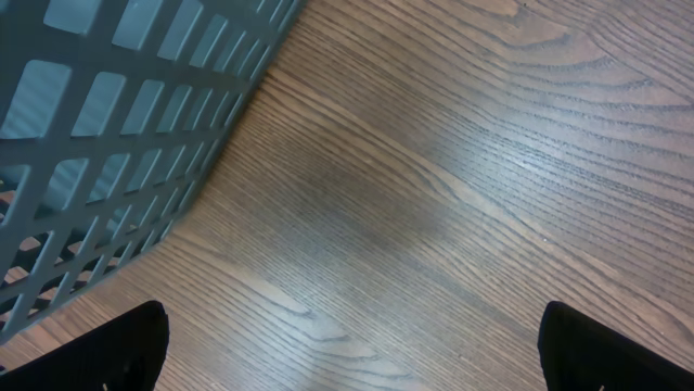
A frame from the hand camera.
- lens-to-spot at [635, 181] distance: 24.8 cm
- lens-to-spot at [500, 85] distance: 25.3 cm
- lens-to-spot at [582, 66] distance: 24.2 cm
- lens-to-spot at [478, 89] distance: 25.6 cm
